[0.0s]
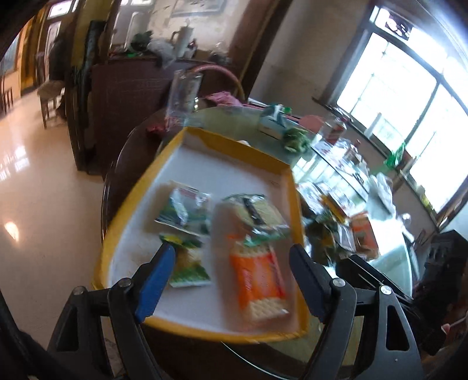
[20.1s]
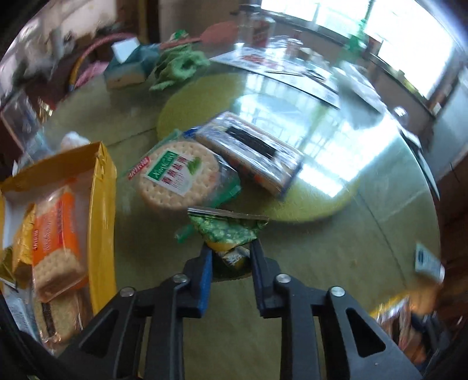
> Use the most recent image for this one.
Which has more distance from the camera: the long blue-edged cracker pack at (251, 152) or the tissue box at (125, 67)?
tissue box
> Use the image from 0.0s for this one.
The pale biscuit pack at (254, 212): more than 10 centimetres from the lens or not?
yes
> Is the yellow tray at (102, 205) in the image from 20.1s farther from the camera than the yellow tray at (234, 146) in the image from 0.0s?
no
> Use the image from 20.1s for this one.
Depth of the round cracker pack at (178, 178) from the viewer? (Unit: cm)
15.1
